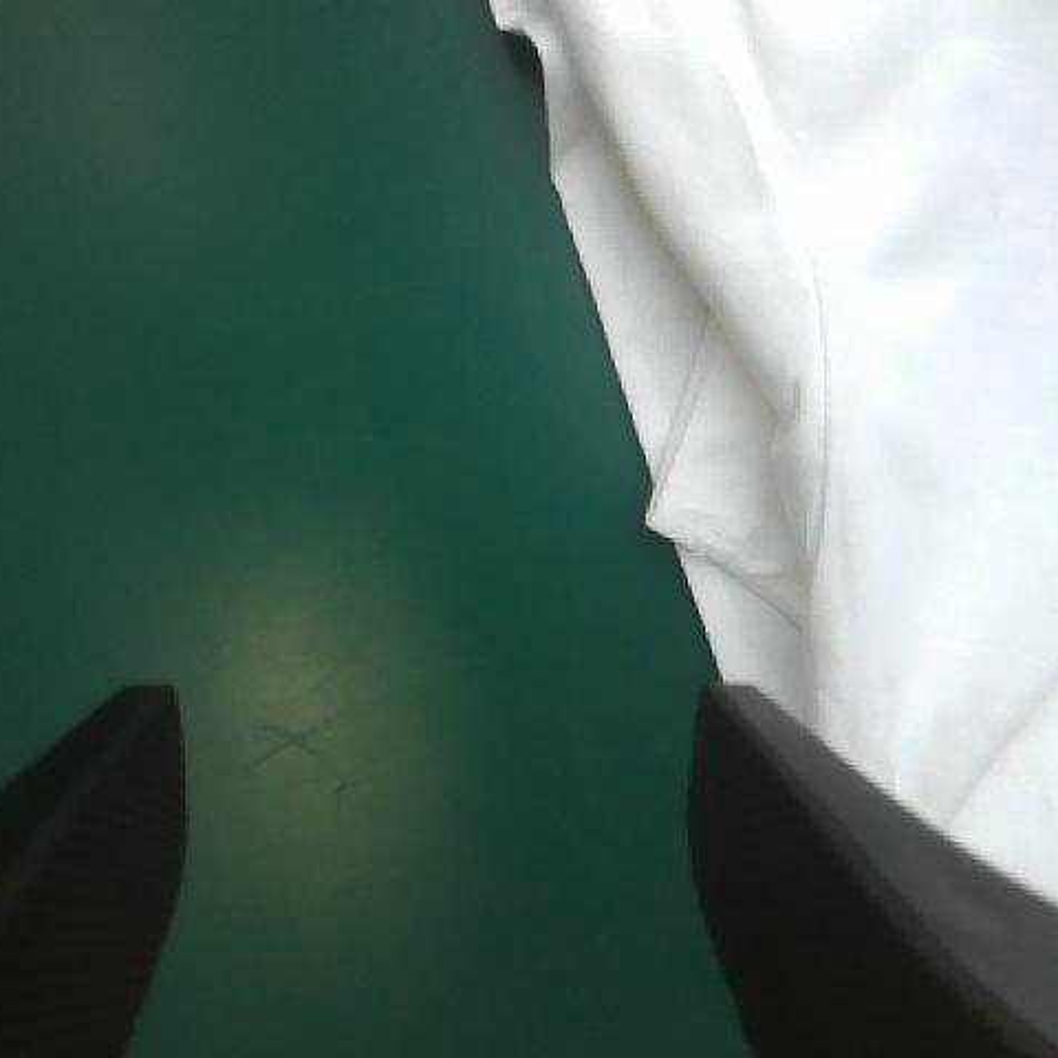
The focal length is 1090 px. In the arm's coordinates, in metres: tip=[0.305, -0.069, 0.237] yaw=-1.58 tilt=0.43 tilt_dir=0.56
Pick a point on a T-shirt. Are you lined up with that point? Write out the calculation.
T-shirt: at (856, 219)
Where the gripper would land: (590, 591)
Gap right in the image ≈ 0.063 m
Gap up in the image ≈ 0.088 m
Image right, in the arm's axes = (cos(yaw), sin(yaw)) = (cos(-1.58), sin(-1.58)) = (-0.009, -1.000)
Image up, in the arm's axes = (-sin(yaw), cos(yaw)) = (1.000, -0.009)
Move = gap right · image right + gap up · image up = 0.063 · (-0.009, -1.000) + 0.088 · (1.000, -0.009) = (0.087, -0.064) m
New position = tip + move = (0.305, -0.069) + (0.087, -0.064) = (0.392, -0.133) m
Distance to move = √(0.087² + (-0.064)²) = 0.108 m
Lined up (within 0.02 m)? 0.108 ≥ 0.02, so no
